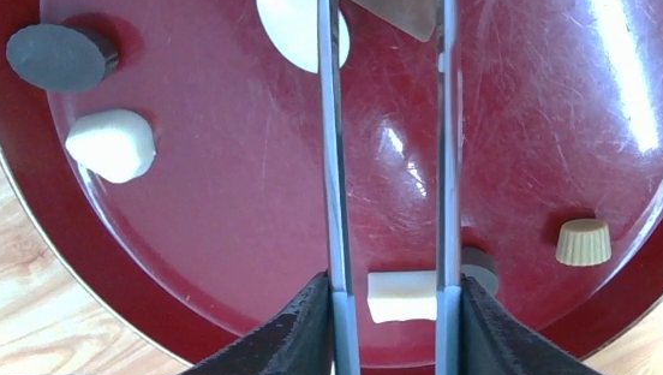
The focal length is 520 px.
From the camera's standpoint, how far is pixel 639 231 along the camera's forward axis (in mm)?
233

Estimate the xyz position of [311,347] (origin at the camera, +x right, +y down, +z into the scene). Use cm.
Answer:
(-0.4, 3.0, 9.8)

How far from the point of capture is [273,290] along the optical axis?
0.887 feet

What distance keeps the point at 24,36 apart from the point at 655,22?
0.24m

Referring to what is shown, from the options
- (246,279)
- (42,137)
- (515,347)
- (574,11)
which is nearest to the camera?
(515,347)

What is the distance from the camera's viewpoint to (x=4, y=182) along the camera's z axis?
261 millimetres

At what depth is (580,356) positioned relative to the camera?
24.2cm

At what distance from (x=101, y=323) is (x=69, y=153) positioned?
0.10m

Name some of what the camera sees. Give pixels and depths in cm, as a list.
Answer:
- round dark-red plate (628, 85): 20.5 cm
- white block (402, 295): 24.3 cm
- dark disc (63, 55): 20.9 cm

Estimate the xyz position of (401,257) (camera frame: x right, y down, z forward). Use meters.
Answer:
(0.035, 0.035, 0.253)

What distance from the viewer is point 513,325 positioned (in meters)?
0.10

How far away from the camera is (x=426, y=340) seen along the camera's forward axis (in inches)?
10.86

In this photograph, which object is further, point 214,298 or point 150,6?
point 214,298

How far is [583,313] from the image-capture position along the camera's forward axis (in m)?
0.25

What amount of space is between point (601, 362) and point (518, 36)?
0.20 metres

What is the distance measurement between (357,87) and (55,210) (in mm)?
142

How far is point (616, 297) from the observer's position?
9.42 inches

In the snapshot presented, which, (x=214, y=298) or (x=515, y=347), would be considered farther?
(x=214, y=298)
